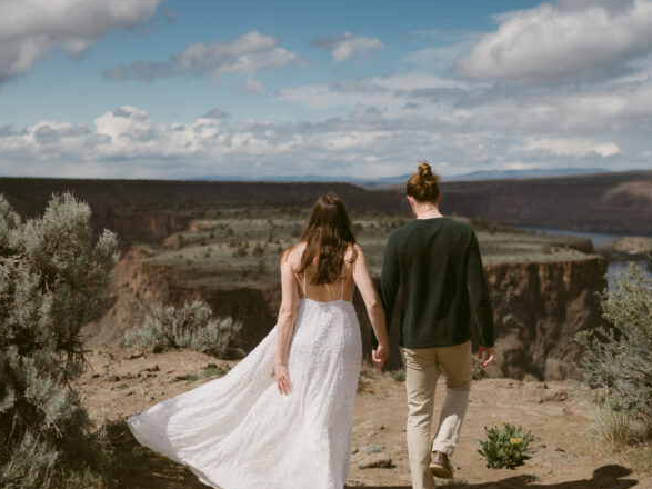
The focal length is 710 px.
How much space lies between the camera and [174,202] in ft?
186

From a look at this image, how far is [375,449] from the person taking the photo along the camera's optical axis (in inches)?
239

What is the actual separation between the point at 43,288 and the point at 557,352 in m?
18.0

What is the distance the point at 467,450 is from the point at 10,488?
366 cm

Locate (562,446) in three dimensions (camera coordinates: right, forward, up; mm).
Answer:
(2093, 6162, -1784)

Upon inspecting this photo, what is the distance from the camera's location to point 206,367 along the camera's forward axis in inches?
358

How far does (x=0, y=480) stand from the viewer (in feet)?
13.9

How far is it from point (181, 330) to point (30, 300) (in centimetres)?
641

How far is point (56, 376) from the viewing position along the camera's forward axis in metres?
4.67

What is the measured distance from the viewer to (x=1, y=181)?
46.9 metres

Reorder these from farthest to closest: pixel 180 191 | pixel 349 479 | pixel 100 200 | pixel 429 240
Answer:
pixel 180 191
pixel 100 200
pixel 349 479
pixel 429 240

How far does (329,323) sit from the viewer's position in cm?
448

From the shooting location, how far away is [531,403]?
26.4ft

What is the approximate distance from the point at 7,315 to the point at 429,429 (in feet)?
9.08

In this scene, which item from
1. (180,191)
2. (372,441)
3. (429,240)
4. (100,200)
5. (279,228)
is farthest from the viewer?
(180,191)

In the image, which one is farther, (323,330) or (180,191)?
(180,191)

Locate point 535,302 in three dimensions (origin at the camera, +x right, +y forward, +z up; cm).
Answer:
(606, 2024, -169)

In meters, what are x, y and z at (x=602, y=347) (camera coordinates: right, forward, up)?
(2.54, 6.40, -0.95)

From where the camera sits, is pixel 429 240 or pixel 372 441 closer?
pixel 429 240

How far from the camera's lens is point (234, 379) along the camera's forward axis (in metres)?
4.83

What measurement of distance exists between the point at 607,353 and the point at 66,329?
441 centimetres

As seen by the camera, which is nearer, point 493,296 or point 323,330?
point 323,330

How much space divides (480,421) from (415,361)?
3.26 meters
